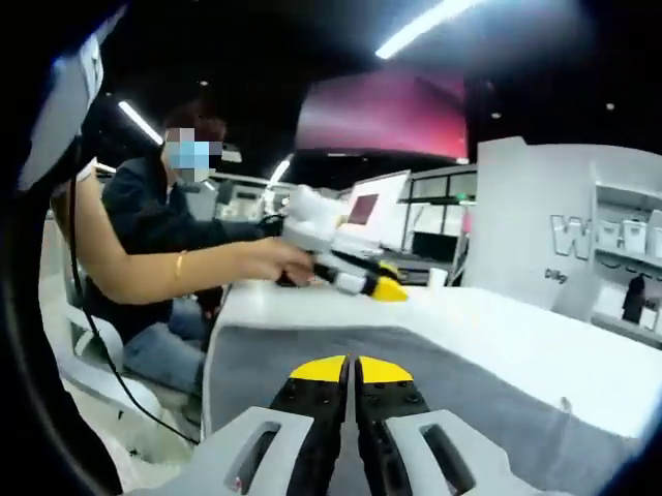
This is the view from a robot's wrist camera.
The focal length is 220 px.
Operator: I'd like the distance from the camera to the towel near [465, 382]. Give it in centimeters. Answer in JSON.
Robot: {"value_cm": 22.5}
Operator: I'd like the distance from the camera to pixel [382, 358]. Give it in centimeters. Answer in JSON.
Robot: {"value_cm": 28.4}
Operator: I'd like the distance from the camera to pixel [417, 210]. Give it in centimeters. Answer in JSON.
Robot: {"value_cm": 438.1}
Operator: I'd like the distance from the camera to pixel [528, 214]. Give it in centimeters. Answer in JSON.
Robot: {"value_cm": 195.8}
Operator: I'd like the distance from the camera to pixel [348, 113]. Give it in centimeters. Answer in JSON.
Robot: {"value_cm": 65.7}
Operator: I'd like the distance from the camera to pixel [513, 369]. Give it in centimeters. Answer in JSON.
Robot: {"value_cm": 24.5}
